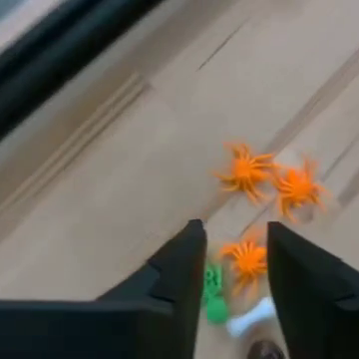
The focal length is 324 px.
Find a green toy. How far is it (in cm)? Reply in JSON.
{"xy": [213, 289], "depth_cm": 14.6}
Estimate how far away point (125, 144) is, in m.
0.148
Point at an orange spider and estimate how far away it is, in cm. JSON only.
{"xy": [244, 256], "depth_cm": 14.9}
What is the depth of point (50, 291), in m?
0.142
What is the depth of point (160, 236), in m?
0.147
